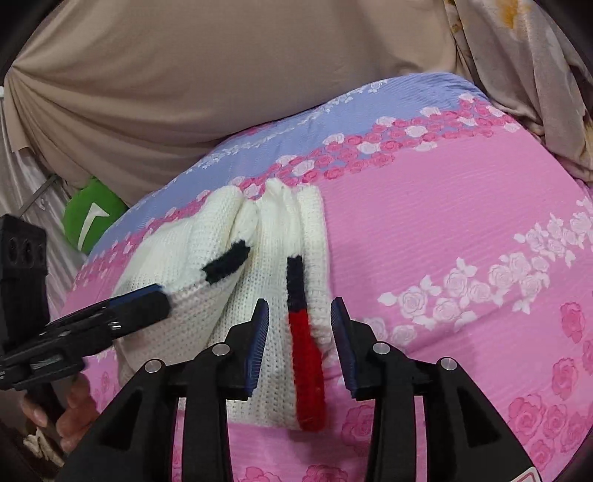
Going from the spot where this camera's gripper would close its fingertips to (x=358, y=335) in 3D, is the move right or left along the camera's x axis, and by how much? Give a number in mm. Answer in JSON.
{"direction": "right", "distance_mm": 23}

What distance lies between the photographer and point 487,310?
11.8 cm

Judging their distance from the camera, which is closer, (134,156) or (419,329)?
(419,329)

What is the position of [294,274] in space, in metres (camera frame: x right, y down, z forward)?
(-0.002, 0.020, 0.172)

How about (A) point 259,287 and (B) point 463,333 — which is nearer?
(B) point 463,333

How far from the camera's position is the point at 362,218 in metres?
0.224

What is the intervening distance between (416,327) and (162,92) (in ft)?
2.197

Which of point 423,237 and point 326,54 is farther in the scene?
point 326,54

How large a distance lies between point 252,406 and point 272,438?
3.4cm

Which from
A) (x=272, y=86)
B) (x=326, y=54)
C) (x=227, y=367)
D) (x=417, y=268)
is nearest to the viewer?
(x=227, y=367)

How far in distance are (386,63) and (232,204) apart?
0.471 m

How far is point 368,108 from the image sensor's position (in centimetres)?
35.8

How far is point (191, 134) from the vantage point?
1.756ft

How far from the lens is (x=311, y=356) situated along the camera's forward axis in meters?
0.130

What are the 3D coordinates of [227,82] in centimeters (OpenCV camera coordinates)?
(-16.5, -38.5, 41.3)

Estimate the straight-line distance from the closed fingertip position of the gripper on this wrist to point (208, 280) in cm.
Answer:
7.0

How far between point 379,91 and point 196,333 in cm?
49.4

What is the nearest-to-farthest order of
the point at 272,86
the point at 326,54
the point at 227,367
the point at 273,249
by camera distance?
the point at 227,367, the point at 273,249, the point at 326,54, the point at 272,86

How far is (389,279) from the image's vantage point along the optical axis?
0.564ft

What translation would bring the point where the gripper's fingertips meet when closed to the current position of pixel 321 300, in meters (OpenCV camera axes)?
(0.016, 0.000, 0.028)

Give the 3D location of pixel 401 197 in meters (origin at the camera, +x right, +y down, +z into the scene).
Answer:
(0.110, -0.053, 0.220)

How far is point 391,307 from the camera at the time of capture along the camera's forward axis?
0.157 m

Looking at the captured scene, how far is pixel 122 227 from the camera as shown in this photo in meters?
0.562

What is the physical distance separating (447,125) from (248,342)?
393 millimetres

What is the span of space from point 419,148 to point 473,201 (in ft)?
0.412

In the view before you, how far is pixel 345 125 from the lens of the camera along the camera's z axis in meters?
0.358

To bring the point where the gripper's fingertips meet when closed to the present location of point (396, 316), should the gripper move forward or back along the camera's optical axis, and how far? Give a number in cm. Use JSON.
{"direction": "forward", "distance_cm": 2.3}
